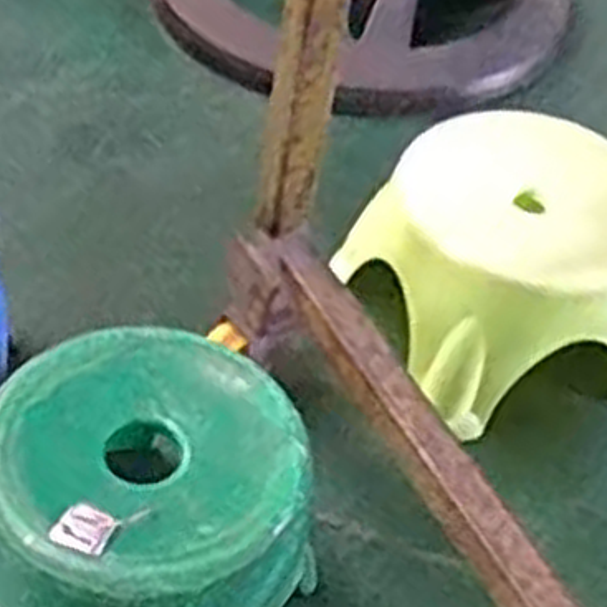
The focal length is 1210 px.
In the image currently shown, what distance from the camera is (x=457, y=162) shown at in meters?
1.074

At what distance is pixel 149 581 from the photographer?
2.264ft

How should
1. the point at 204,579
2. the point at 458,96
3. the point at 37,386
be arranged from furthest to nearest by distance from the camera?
the point at 458,96, the point at 37,386, the point at 204,579

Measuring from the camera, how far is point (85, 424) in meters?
0.770

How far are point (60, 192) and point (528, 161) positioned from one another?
0.436 metres

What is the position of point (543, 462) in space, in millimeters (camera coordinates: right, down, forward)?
(199, 133, 1027)

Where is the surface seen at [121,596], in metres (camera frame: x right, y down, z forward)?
(-0.105, 0.170, 0.686)

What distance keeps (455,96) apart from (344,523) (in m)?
0.593

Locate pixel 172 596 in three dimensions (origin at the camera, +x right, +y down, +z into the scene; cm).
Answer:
(-7.5, 17.0, 69.0)

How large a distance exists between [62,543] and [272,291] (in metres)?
0.293

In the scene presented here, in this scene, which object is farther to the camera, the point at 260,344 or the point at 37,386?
the point at 260,344

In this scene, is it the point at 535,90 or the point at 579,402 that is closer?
the point at 579,402

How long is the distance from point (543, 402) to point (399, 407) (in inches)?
12.70

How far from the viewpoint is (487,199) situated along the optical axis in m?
1.056

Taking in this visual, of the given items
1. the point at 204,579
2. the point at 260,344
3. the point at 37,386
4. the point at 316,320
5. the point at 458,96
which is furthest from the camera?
the point at 458,96

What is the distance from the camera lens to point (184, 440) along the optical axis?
2.527 ft

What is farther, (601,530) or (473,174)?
(473,174)

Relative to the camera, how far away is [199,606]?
0.703 metres

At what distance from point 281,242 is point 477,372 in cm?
20.0

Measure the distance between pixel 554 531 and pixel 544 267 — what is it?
21.5 cm

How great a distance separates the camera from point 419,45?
1.383 m

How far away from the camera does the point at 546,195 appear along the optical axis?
1044 millimetres

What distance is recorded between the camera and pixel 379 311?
106.3 cm
